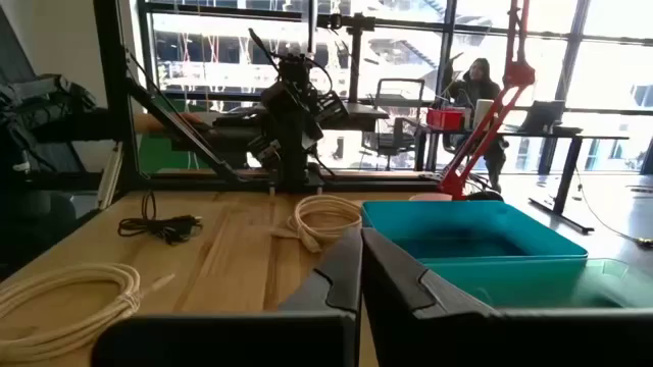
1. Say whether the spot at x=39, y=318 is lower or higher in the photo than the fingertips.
lower
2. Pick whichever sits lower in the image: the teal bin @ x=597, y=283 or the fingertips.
the teal bin @ x=597, y=283
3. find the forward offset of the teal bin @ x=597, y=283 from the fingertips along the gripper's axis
approx. 9.4 inches
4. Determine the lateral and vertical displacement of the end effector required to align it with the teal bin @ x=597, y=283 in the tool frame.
12.4 inches to the right; 8.0 inches down
